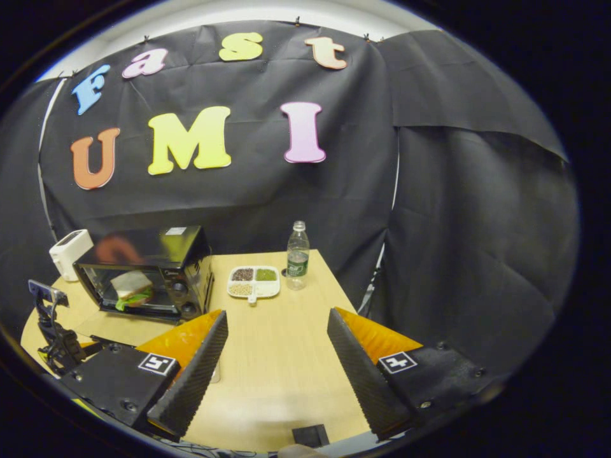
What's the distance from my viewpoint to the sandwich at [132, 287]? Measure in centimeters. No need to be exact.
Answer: The depth is 36 cm.
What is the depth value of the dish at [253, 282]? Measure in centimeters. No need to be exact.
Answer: The dish at [253, 282] sits about 58 cm away.
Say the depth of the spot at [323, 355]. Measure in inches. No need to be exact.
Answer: It's about 14 in away.
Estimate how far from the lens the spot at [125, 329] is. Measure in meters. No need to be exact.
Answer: Depth: 0.31 m.
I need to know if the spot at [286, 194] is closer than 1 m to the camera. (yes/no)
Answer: yes
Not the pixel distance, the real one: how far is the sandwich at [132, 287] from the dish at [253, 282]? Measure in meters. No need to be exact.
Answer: 0.36 m
